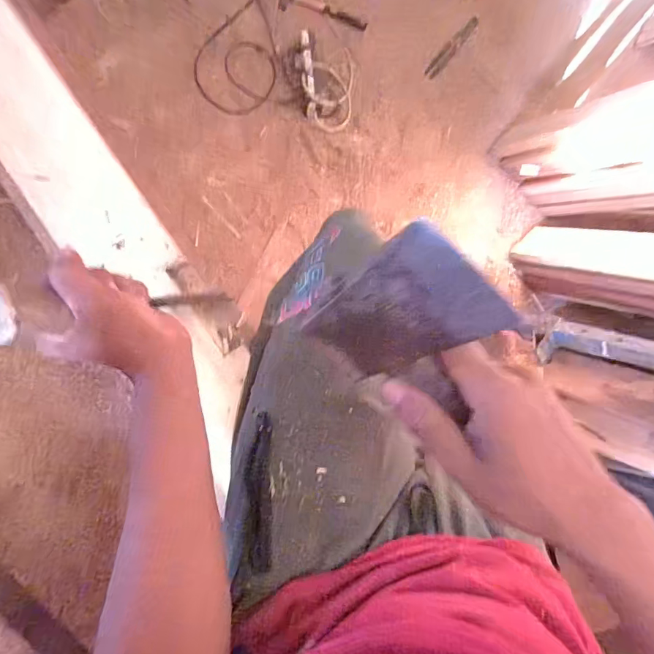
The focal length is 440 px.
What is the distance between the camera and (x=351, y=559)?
355 mm

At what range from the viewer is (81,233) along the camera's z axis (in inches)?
19.64

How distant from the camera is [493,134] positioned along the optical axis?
138.4cm

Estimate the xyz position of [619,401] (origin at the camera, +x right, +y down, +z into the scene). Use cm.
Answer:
(68.5, 17.4, 102.1)

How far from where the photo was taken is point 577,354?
1.10 meters

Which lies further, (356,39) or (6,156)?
(356,39)

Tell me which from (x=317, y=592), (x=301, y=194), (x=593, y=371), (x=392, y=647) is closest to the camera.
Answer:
(x=392, y=647)

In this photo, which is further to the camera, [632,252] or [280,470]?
[632,252]

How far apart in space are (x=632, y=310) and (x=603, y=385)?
0.758 ft

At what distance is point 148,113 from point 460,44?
0.98 metres

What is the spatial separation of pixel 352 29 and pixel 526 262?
0.91 m

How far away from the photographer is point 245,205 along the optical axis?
125.7 centimetres

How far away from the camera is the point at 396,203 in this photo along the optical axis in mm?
1309

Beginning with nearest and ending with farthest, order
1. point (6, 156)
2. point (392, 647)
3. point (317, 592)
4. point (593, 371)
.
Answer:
point (392, 647) < point (317, 592) < point (6, 156) < point (593, 371)

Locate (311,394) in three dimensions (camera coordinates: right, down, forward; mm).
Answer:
(-14, 62, 400)

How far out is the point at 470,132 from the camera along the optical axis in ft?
4.55

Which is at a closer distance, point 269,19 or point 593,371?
point 593,371

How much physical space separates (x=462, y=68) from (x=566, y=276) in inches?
29.03

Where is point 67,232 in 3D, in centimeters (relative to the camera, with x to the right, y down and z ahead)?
(-29.6, -10.8, 49.8)

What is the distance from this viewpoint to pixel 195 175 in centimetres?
128.5

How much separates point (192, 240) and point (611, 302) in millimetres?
1151

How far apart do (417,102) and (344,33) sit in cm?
32.0

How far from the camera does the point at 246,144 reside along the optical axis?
131.2 centimetres
